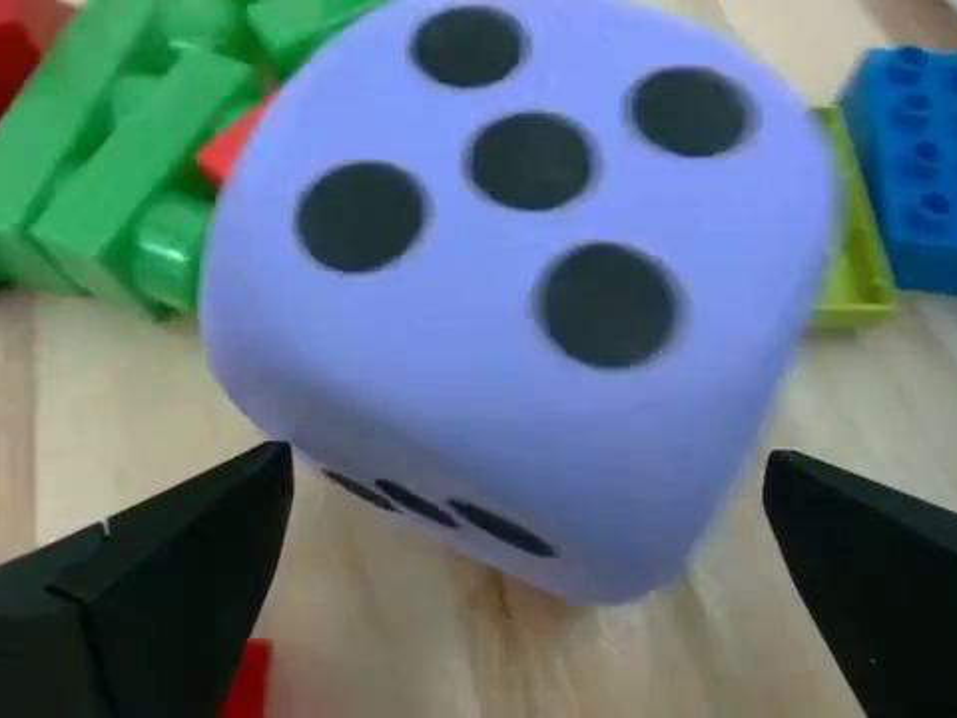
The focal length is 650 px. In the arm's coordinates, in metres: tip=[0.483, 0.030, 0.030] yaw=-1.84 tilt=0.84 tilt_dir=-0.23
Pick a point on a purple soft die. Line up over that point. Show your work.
Purple soft die: pixel (509, 280)
Going straight down, the gripper lands at: (533, 471)
Gap right in the image: about -0.004 m
Gap up in the image: about 0.010 m
Image right, in the arm's axes = (cos(yaw), sin(yaw)) = (cos(-1.84), sin(-1.84)) = (-0.266, -0.964)
Image up, in the arm's axes = (-sin(yaw), cos(yaw)) = (0.964, -0.266)
Move = gap right * image right + gap up * image up = -0.004 * (-0.266, -0.964) + 0.010 * (0.964, -0.266) = (0.011, 0.001) m
Target = tip + move = (0.483, 0.030) + (0.011, 0.001) = (0.494, 0.031) m
Distance to move = sqrt(0.011^2 + 0.001^2) = 0.011 m
Lined up to begin with (within 0.02 m)? 0.011 < 0.02, so yes
